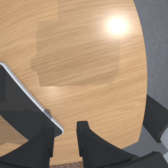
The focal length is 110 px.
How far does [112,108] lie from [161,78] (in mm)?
1722

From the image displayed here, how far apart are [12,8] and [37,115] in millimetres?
152

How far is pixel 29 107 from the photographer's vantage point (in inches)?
5.07

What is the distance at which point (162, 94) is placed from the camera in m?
1.512

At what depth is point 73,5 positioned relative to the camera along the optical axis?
0.104m

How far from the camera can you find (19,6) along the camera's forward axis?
0.089 m

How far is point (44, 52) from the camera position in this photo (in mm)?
117

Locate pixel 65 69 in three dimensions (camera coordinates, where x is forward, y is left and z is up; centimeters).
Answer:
(12.9, 2.2, 1.8)

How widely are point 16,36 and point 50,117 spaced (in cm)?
12.1

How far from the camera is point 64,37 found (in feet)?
0.381

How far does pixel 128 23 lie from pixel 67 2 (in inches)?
3.37

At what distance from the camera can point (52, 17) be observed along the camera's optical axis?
0.105 metres

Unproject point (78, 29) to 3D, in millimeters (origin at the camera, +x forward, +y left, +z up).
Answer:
(116, 4, 65)

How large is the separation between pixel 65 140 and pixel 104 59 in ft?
0.495

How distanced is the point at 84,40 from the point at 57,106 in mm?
97

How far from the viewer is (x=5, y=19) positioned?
0.090 meters

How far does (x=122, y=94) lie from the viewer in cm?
15.9

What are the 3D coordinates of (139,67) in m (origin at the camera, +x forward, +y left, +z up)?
(0.149, -0.087, 0.025)
